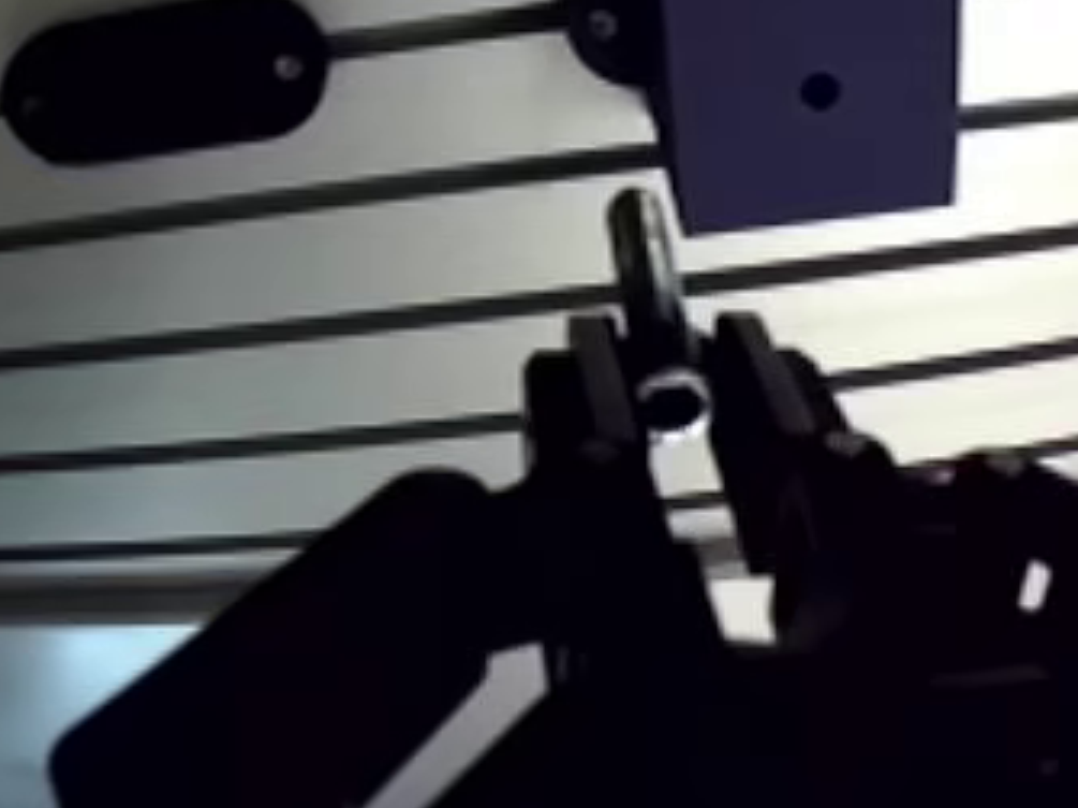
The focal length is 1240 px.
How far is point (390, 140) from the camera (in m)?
0.381
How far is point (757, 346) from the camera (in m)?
0.162
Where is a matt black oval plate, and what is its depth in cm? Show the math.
Location: (188, 75)
Opposite edges: (154, 9), (175, 149)
Span in the image = sqrt((175 - 154)^2 + (149 - 9)^2) = 142 px
Physical span ≈ 4.2 cm
Distance = focal length * physical span / span in the image = 1240 * 4.2 / 142 = 36.7 cm
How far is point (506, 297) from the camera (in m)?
0.417
